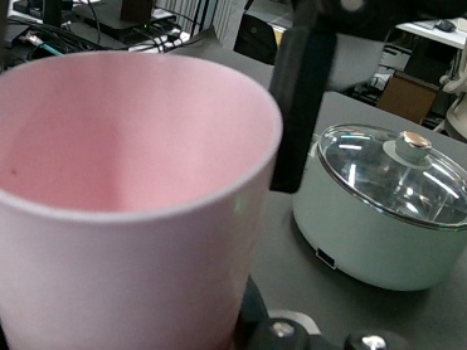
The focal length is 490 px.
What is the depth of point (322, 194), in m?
0.685
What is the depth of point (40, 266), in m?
0.085
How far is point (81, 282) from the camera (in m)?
0.085
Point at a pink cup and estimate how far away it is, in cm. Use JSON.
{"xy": [113, 171], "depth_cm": 13.7}
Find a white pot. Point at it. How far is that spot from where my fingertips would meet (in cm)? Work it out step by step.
Where the fingertips would meet: at (130, 305), depth ≈ 16.4 cm
White pot: at (388, 209), depth ≈ 61.7 cm
Ahead = object depth - fingertip depth = 61.7 - 16.4 = 45.3 cm
Right of the fingertips ≈ 29.9 cm
Down from the fingertips ≈ 5.0 cm
Straight-line distance = √(ahead² + right² + down²) = √(45.3² + 29.9² + 5.0²) = 54.5 cm
